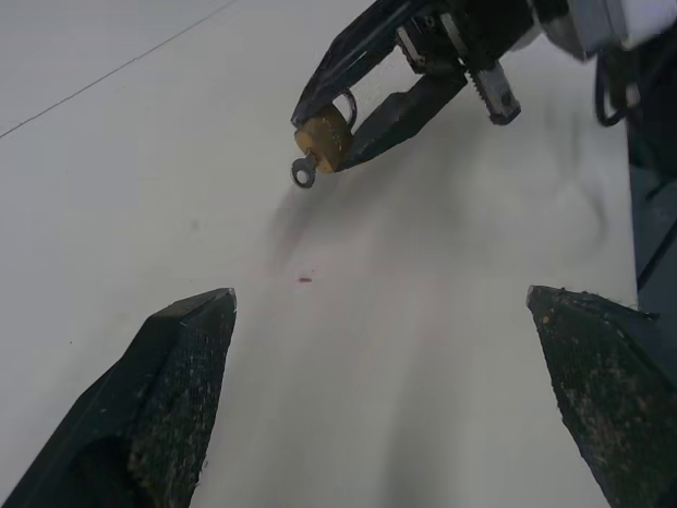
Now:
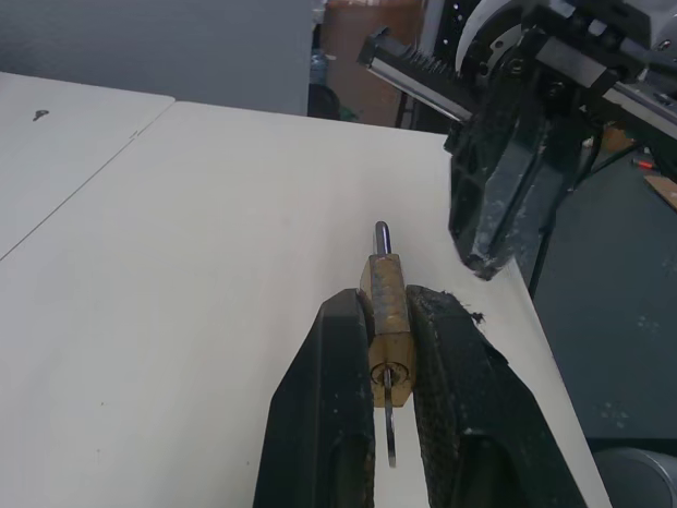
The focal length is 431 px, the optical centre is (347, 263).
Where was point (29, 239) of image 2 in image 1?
[172, 53]
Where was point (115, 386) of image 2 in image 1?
[216, 156]
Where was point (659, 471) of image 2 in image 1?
out of view
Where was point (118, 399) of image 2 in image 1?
[216, 165]
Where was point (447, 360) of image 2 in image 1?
on the gripper
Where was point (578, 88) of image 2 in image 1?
moved
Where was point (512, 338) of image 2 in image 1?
[590, 203]
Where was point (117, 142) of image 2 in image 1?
out of view
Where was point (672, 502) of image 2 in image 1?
out of view
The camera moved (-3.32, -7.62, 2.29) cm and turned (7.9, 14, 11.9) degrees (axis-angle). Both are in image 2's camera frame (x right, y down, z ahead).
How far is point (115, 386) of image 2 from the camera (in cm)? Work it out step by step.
In image 1: (216, 156)
Lens distortion: small
Without the rotation = (216, 156) rotated by (-7.9, -14, -11.9) degrees = (78, 252)
Disparity in y = 252 - 386 = -134 px
Pixels from centre = 252 - 263 = -11 px
Depth = (focal length · move down - pixels from centre · move ahead) / disparity = (431 · (-7.62) - (-11) · 2.29) / (-134) = (-3284.22 - (-25.19)) / (-134) = -3259.03 / (-134) = 24.3 cm
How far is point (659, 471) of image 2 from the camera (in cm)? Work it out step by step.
In image 1: out of view, so can't triangulate
Depth ≈ 32.2 cm
